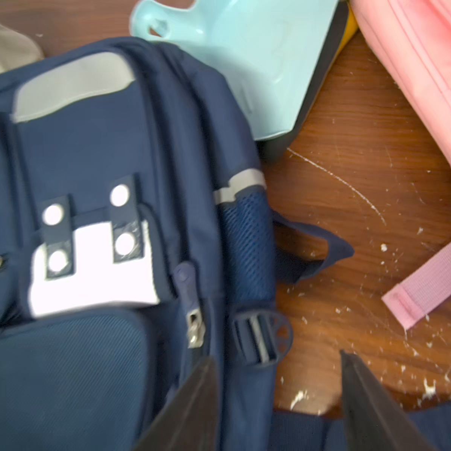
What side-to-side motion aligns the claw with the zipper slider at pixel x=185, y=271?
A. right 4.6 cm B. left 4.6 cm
B
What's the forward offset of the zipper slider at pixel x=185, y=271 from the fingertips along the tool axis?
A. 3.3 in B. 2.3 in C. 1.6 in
B
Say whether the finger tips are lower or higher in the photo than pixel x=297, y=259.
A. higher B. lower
B
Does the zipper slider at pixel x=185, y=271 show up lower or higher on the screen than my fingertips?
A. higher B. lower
A
